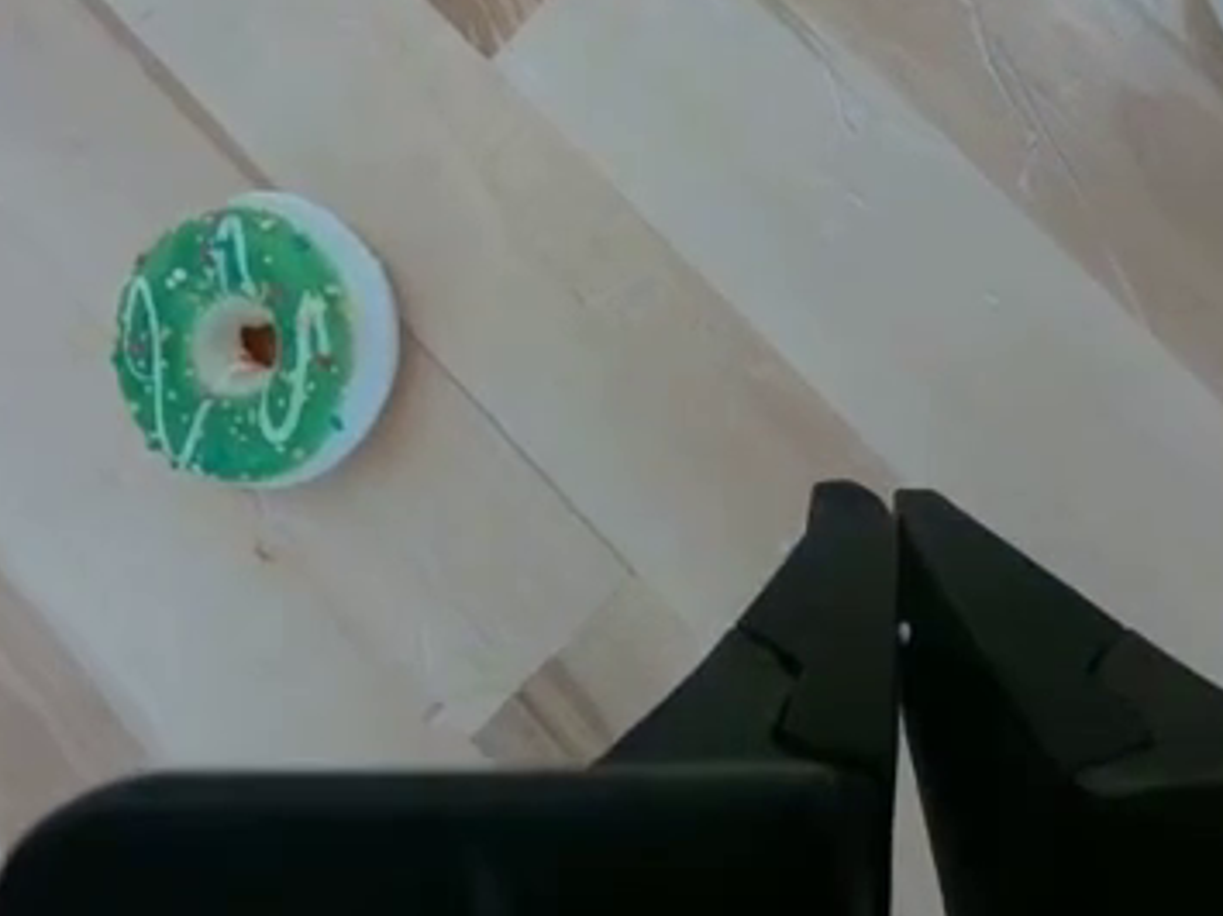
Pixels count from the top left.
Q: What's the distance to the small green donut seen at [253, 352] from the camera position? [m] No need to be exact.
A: 0.19
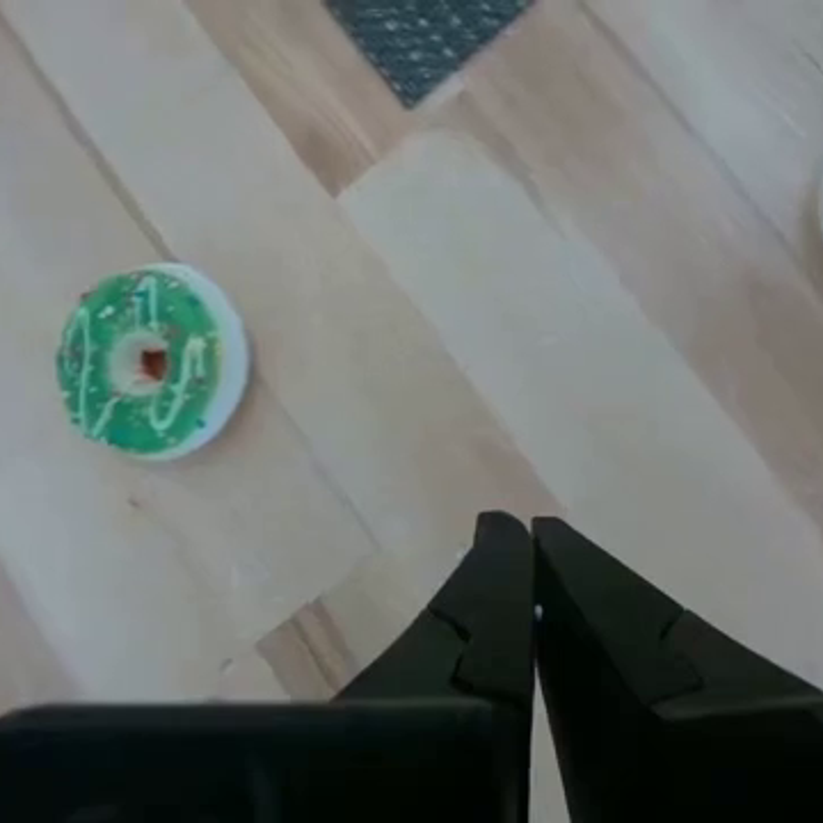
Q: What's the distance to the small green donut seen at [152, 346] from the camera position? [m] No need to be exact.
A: 0.18
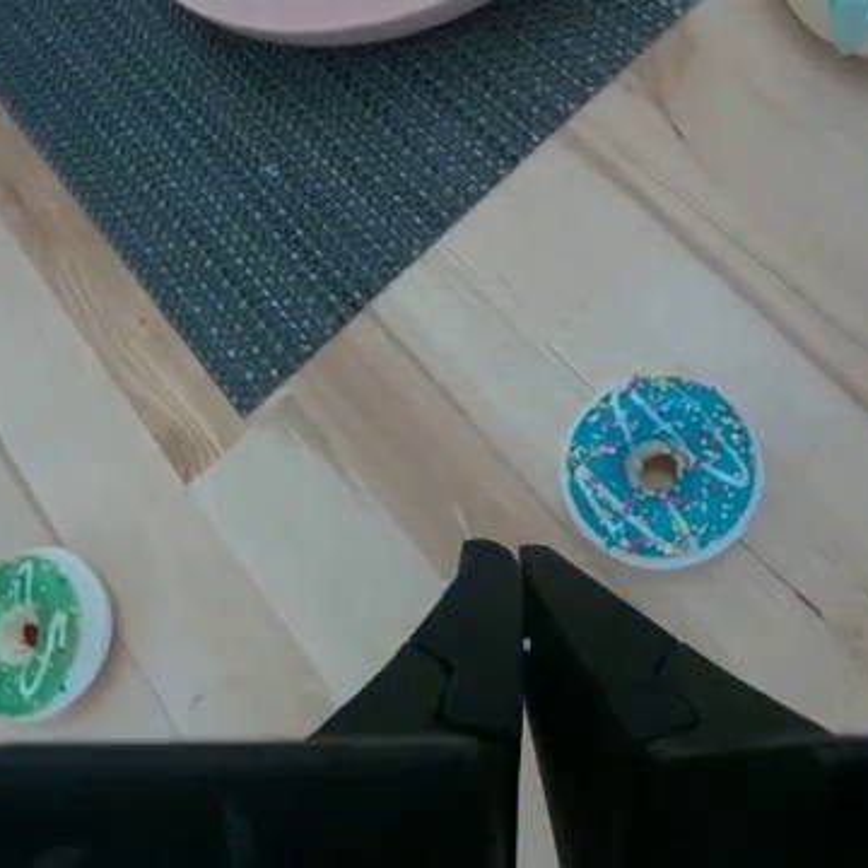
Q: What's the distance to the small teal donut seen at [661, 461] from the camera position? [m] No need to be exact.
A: 0.20
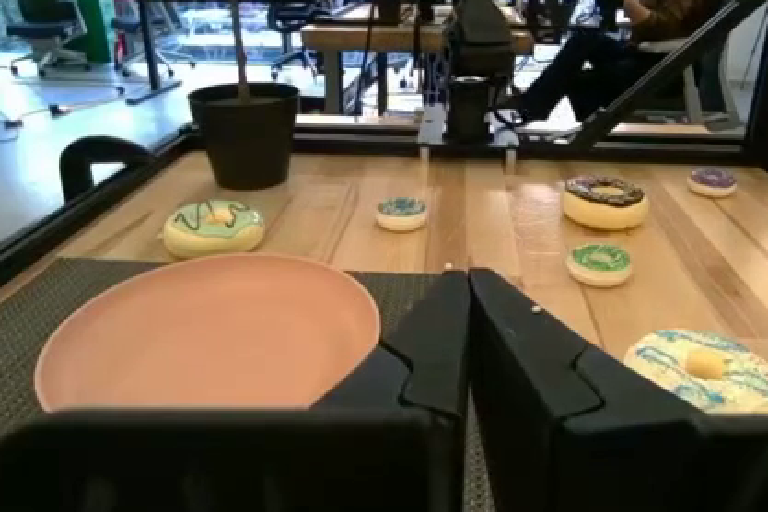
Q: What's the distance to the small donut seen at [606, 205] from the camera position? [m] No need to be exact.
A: 0.55
